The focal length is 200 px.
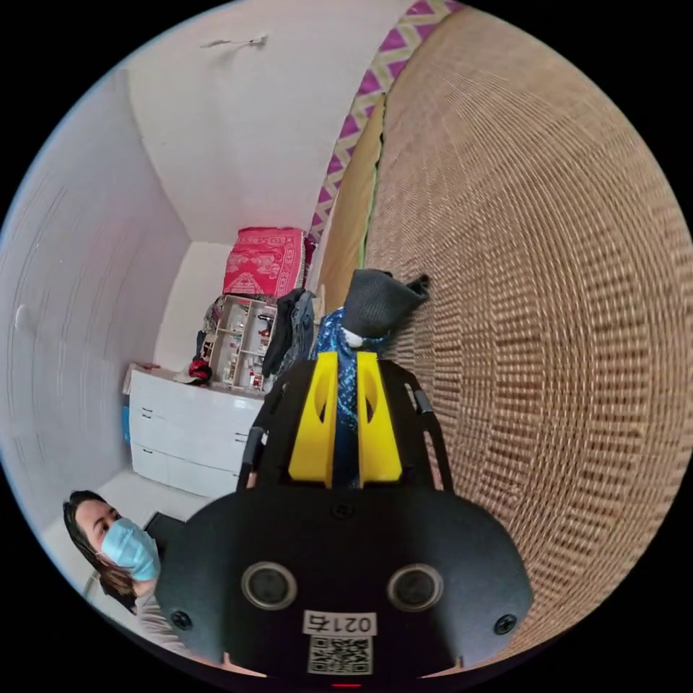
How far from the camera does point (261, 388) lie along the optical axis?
2.547m

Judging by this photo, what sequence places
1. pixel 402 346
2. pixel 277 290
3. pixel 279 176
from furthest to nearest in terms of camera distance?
pixel 277 290 > pixel 279 176 > pixel 402 346

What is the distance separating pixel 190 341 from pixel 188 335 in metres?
0.108

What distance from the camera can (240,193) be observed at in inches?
64.53

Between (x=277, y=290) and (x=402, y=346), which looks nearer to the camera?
(x=402, y=346)

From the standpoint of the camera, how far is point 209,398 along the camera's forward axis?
1915 millimetres

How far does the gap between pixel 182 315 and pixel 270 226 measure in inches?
72.57

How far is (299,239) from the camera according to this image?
88.70 inches

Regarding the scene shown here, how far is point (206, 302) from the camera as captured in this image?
2555 mm

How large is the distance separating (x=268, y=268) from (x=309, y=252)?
562 mm

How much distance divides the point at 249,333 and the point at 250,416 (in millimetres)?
1151

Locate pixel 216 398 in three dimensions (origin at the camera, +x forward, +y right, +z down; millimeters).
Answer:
(1936, -1468, 494)

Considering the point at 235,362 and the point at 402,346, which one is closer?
the point at 402,346

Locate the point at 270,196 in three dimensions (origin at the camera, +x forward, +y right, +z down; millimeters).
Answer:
(1720, -858, -1696)

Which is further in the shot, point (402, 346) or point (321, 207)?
point (321, 207)

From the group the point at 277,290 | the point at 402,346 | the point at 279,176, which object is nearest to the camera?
the point at 402,346

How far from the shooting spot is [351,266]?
2.180 ft

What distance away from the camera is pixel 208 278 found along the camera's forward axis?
2.578 metres

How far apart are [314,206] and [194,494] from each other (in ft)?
11.982

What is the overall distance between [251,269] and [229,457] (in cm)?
225.8

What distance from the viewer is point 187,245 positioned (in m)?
2.401

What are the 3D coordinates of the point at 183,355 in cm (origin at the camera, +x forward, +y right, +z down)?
(238.5, -240.6, 2.5)

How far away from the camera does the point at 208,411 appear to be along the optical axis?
1897 mm
